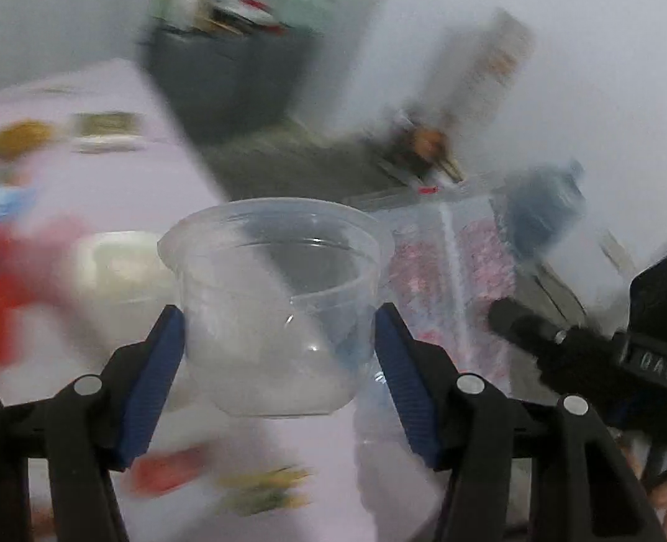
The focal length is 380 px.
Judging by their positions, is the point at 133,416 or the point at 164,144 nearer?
the point at 133,416

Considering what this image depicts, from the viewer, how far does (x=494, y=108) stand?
4.666 ft

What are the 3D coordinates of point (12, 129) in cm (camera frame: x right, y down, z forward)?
(-36.2, -15.1, 29.7)

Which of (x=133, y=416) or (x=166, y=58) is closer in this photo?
(x=133, y=416)

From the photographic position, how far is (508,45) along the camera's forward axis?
1143mm

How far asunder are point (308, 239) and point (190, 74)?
97.1 cm

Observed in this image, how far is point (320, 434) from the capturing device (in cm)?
28.8

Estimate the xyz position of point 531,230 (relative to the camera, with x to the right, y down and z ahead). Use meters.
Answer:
(0.802, -0.136, 1.390)

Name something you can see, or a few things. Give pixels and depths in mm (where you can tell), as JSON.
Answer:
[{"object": "clear plastic cup", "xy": [275, 300]}, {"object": "dark grey cabinet", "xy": [230, 77], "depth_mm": 970}]

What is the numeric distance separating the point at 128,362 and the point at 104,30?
102.0 centimetres

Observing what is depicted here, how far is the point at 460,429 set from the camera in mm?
75

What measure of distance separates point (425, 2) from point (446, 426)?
4.957 ft

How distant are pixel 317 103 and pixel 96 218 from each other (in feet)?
3.981

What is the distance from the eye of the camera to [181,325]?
11.5 centimetres

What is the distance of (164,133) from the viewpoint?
0.433 meters

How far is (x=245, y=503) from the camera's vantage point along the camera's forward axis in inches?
9.10

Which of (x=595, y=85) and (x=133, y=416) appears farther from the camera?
(x=595, y=85)

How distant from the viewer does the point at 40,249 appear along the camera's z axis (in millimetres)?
268
